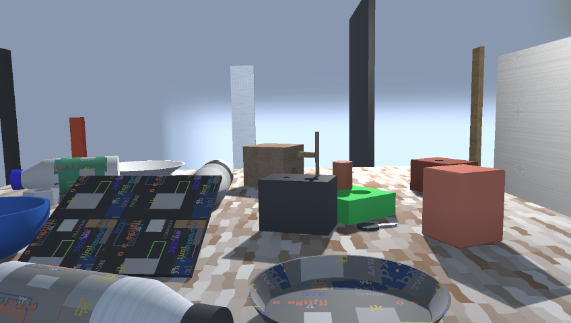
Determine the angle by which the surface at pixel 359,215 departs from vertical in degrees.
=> About 0°.
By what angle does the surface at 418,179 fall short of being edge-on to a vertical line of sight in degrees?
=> About 0°.
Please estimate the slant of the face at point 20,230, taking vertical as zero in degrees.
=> About 17°.
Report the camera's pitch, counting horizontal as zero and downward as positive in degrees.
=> About 7°.
